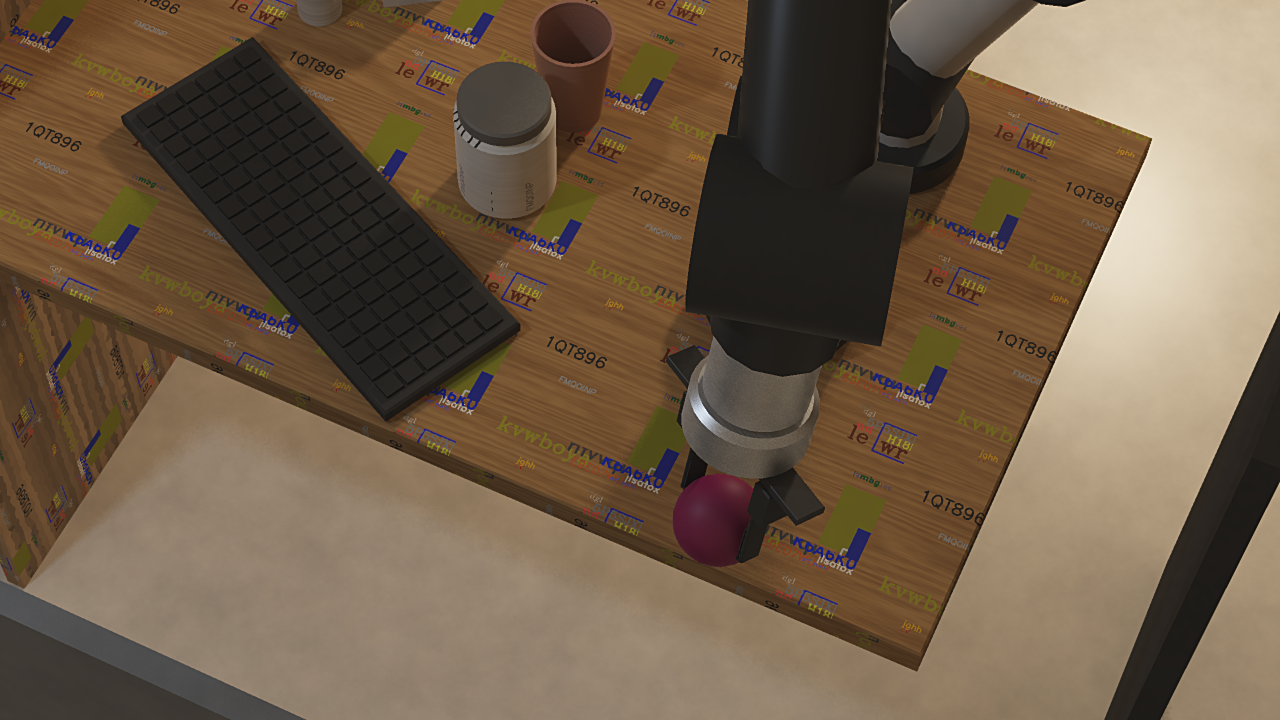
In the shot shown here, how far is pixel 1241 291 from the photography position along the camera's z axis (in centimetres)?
281.0

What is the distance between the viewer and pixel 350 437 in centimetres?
269.2

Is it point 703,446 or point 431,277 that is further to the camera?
point 431,277

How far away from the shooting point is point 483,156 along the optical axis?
1956mm

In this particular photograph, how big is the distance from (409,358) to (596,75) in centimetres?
27.2

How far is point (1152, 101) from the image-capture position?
2942 mm

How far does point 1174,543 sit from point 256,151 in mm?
1116

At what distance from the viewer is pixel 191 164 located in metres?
2.030

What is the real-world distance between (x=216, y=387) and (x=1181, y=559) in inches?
43.71

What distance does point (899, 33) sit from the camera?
192.9cm

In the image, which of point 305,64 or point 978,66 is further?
point 978,66

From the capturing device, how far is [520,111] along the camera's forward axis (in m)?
1.945

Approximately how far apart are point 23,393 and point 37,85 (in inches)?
16.67

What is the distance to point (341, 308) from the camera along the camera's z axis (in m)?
1.963

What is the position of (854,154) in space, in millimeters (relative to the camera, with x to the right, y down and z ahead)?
(111, -106, 1312)

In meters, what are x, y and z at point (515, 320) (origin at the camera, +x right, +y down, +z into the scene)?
(-0.096, -0.031, 1.965)

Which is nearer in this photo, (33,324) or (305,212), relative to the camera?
(305,212)
